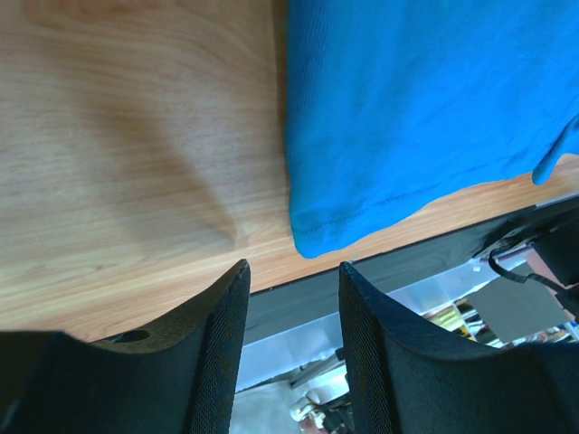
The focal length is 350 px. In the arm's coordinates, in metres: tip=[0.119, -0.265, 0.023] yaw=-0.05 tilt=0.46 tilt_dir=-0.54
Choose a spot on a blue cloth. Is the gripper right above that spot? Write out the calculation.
Blue cloth: pixel (416, 100)
Spot straight below the gripper: (277, 233)
Offset right in the picture ~ 0.044 m
Offset up in the picture ~ 0.066 m
Picture right, in the arm's axes = (cos(yaw), sin(yaw)) = (cos(-0.05), sin(-0.05)) = (0.999, -0.050)
Picture up, in the arm's axes = (-sin(yaw), cos(yaw)) = (0.050, 0.999)
Move = offset right * picture right + offset up * picture up = 0.044 * (0.999, -0.050) + 0.066 * (0.050, 0.999) = (0.047, 0.064) m
Goal = tip + move = (0.119, -0.265) + (0.047, 0.064) = (0.166, -0.201) m
Distance to move = sqrt(0.047**2 + 0.064**2) = 0.079 m
Lined up (within 0.02 m)? 0.079 >= 0.02, so no
